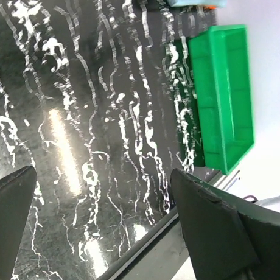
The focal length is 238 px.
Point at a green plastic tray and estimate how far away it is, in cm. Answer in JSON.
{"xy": [201, 85], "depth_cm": 59.3}
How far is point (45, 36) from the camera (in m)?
0.325
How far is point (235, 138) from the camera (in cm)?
79.4
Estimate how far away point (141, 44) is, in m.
0.463
